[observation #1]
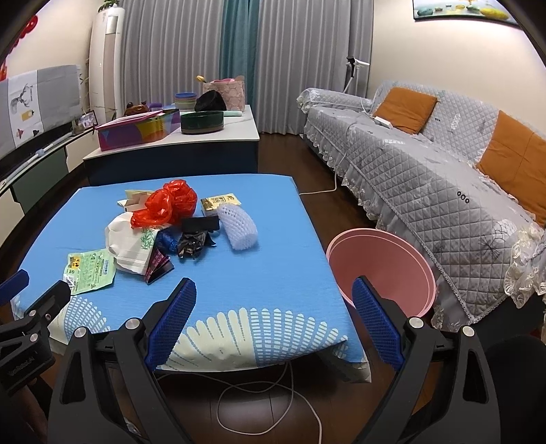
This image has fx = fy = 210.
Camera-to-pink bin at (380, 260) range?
about 18.3 inches
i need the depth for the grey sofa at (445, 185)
about 17.9 inches
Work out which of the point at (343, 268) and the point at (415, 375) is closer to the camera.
the point at (415, 375)
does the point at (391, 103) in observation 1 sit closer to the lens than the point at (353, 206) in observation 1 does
nope
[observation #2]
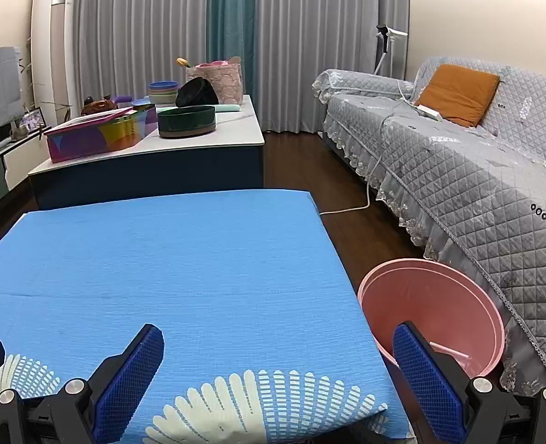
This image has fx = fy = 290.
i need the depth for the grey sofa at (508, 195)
about 18.4 inches
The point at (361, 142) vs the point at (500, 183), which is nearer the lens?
the point at (500, 183)
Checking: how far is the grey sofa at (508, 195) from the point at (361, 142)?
about 34.7 inches
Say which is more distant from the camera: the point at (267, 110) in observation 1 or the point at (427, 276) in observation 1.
the point at (267, 110) in observation 1
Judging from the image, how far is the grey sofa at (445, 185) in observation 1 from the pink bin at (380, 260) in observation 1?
about 12.4 inches
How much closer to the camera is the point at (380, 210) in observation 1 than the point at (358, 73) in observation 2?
36.1 inches
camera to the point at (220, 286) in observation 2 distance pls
about 13.6 inches
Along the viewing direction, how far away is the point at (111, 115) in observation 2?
about 20.0 inches
